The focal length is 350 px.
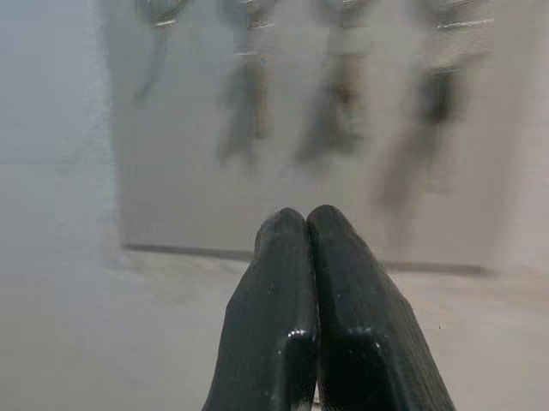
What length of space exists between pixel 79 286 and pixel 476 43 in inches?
13.12

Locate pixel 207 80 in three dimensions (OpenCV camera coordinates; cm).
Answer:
(-4.3, -7.7, 22.1)

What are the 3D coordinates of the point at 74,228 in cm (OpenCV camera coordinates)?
(-15.8, 2.1, 27.2)

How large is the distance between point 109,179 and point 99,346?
0.510 ft

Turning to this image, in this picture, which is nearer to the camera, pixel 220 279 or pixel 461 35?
pixel 461 35

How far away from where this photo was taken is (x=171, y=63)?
8.69 inches

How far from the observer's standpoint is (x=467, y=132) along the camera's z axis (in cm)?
21.2

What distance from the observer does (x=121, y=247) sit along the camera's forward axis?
27.1 centimetres

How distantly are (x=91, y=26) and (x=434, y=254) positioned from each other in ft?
0.898

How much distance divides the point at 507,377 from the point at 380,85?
0.796ft

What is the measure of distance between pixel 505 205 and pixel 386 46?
0.422 feet

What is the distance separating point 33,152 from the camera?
0.256m

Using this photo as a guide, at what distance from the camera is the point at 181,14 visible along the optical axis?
0.211 m

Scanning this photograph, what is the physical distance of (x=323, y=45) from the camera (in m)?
0.206

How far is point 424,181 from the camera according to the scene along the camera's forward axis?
22.5 cm

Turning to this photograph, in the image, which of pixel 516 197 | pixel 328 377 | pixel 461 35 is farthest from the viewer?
pixel 516 197

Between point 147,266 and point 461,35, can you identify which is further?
point 147,266

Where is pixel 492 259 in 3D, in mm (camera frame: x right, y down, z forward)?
(150, 40, 239)

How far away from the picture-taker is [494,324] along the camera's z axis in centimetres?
25.5

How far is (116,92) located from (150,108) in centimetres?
2.6

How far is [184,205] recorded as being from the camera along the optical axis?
0.252 metres

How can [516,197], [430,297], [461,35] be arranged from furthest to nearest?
[430,297] → [516,197] → [461,35]

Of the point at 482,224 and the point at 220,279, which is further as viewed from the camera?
the point at 220,279
